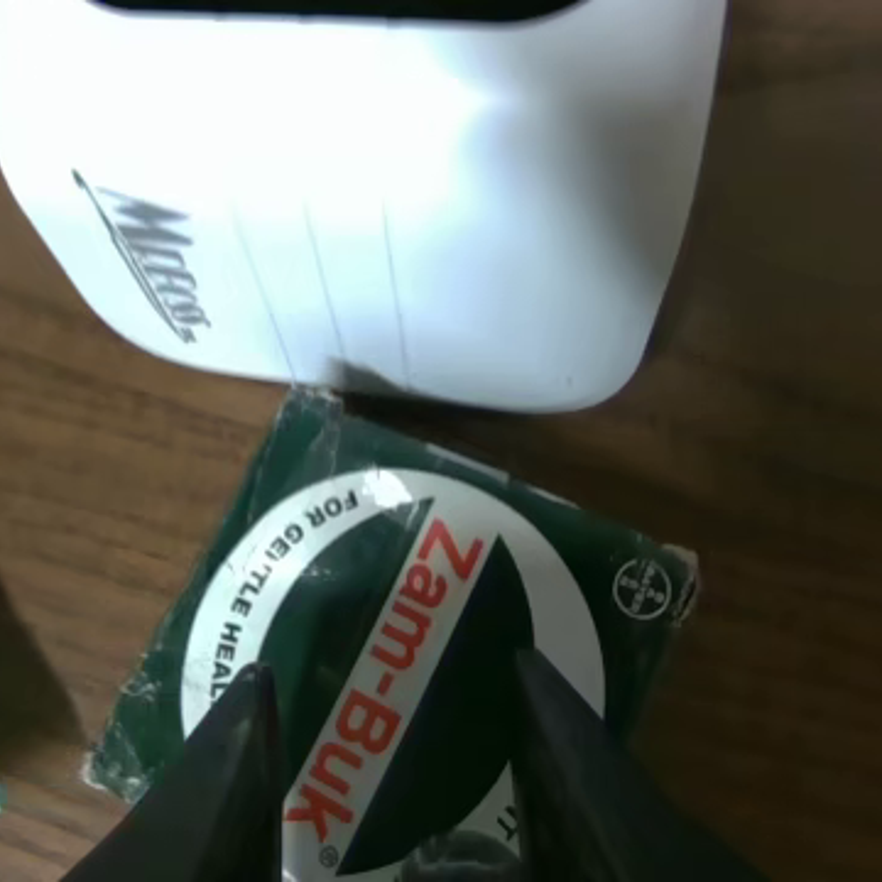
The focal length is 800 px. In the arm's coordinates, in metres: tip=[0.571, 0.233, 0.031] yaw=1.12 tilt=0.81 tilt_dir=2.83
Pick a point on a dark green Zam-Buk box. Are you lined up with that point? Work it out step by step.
Dark green Zam-Buk box: pixel (393, 567)
Spot straight below the gripper: (382, 730)
Offset right in the image ~ 0.001 m
Offset up in the image ~ 0.021 m
Image right, in the arm's axes = (cos(yaw), sin(yaw)) = (cos(1.12), sin(1.12)) = (0.436, 0.900)
Image up, in the arm's axes = (-sin(yaw), cos(yaw)) = (-0.900, 0.436)
Move = offset right * image right + offset up * image up = 0.001 * (0.436, 0.900) + 0.021 * (-0.900, 0.436) = (-0.018, 0.010) m
Target = tip + move = (0.571, 0.233) + (-0.018, 0.010) = (0.553, 0.243) m
Distance to move = sqrt((-0.018)**2 + 0.010**2) = 0.021 m
Lined up (within 0.02 m)? 0.021 >= 0.02, so no
